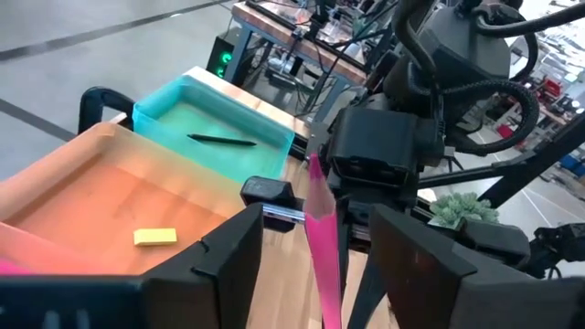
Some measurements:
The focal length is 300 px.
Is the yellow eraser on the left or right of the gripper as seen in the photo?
Pretty sure it's left.
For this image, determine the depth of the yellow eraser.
Maybe 37.4 centimeters.
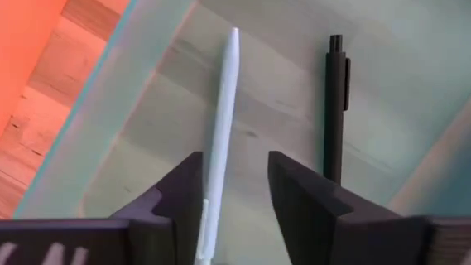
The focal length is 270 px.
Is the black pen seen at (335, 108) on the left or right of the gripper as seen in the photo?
Pretty sure it's right.
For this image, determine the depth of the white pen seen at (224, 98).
Maybe 15.1 centimeters.
